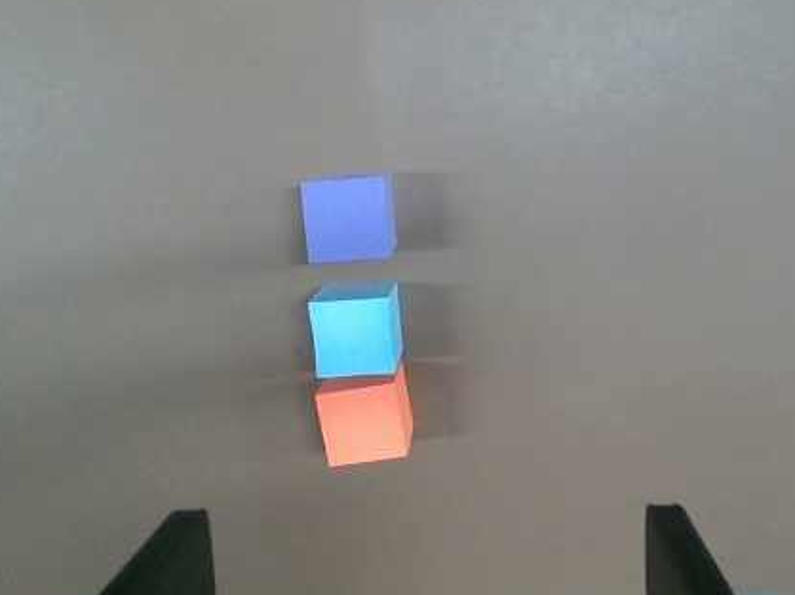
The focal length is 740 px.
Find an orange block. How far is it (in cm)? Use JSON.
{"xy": [366, 421], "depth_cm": 56.2}
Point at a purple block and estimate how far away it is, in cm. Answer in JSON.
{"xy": [349, 217], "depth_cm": 53.4}
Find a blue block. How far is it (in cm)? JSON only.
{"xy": [356, 329], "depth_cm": 54.9}
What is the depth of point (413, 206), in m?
0.593
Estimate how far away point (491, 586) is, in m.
0.655
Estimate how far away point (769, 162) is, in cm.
58.7
